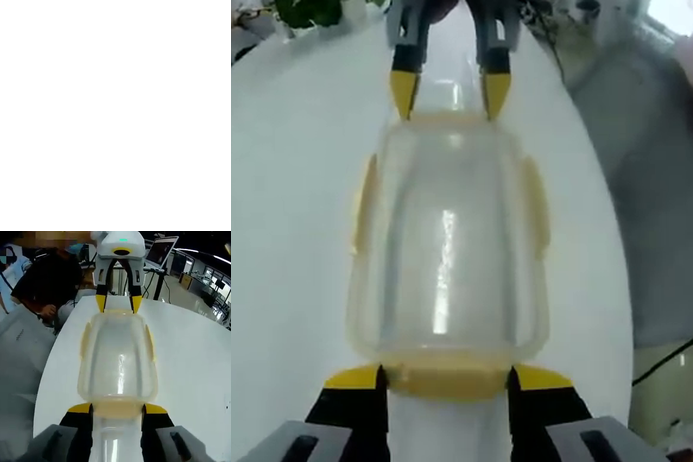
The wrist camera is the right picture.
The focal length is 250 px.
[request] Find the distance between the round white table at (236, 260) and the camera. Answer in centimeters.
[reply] 20.7 centimeters
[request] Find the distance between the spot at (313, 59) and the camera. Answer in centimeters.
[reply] 43.9 centimeters
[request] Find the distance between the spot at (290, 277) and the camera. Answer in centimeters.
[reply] 20.6 centimeters
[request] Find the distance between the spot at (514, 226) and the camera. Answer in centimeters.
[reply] 21.2 centimeters
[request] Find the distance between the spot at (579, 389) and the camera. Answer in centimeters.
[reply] 17.6 centimeters
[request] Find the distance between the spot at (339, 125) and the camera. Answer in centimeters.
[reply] 30.4 centimeters
